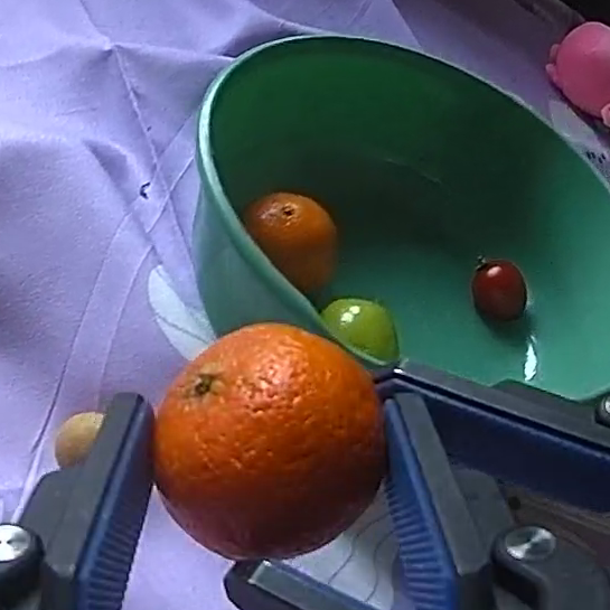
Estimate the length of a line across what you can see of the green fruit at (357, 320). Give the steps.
True span ≈ 3.2 cm
Edge pixels: (328, 304), (399, 345)
Span in pixels = sqrt((399 - 328)^2 + (345 - 304)^2) = 82 px
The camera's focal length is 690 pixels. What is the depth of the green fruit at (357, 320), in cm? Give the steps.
Distance = focal length * true span / span in pixels = 690 * 3.2 / 82 = 26.9 cm
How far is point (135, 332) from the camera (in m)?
0.237
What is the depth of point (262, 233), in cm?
27.7
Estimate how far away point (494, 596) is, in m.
0.072
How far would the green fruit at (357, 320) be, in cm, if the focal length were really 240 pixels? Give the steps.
Distance = focal length * true span / span in pixels = 240 * 3.2 / 82 = 9.4 cm
